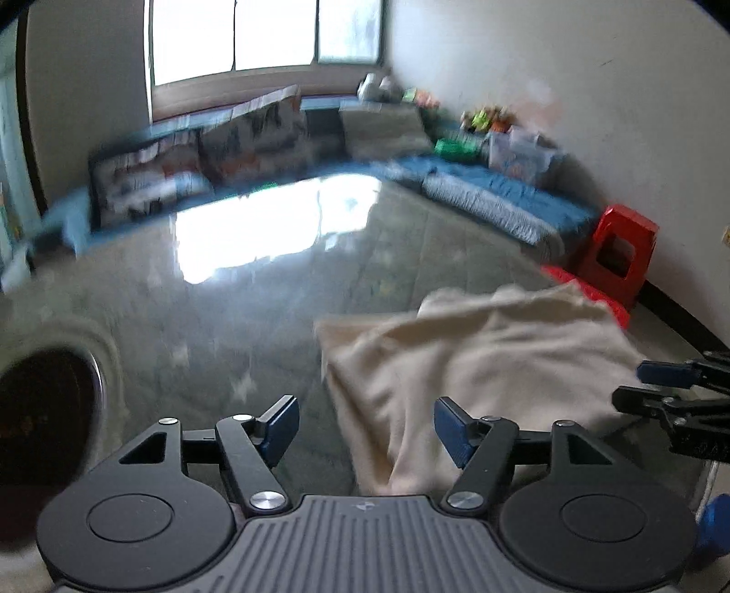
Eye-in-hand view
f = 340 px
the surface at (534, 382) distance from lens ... 0.216 meters
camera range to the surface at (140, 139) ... 1.308 meters
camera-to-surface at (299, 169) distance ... 1.718 meters
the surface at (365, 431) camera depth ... 0.200 meters
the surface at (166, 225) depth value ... 0.447 meters
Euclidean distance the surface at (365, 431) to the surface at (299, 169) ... 1.809 meters
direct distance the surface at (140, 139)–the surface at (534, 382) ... 1.993 meters
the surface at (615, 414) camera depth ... 0.189 meters
